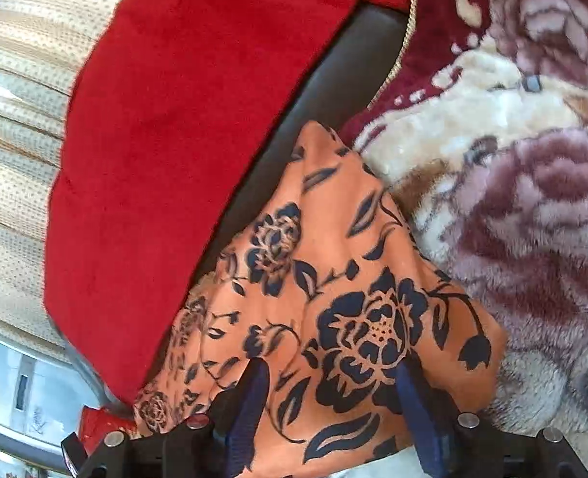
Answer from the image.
Query: Camera-to-garment seen at (339, 292) range? Answer in a sentence.
Result: Its depth is about 15 centimeters.
Query: distance from camera to the blanket seen at (567, 215)? Tell me briefly.
Result: Approximately 9 centimeters.
Query: The point at (412, 99) or the point at (273, 107), farther from camera? Tell me briefly.
Result: The point at (273, 107), by depth.
